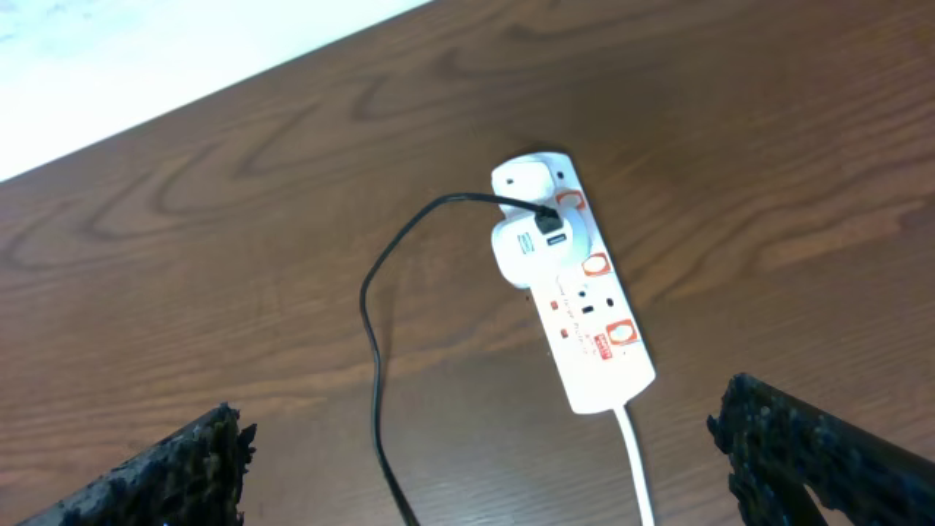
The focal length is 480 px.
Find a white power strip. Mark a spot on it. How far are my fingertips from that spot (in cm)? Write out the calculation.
Where the fingertips would meet: pixel (462, 435), depth ≈ 9.5 cm
White power strip: pixel (552, 262), depth ≈ 33.7 cm
Ahead = object depth - fingertip depth = 33.7 - 9.5 = 24.2 cm
Right of the fingertips ≈ 6.4 cm
Down from the fingertips ≈ -3.4 cm
Distance = √(ahead² + right² + down²) = √(24.2² + 6.4² + (-3.4)²) = 25.3 cm
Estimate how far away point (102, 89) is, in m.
0.471
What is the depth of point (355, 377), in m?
0.408
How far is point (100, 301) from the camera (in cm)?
48.4
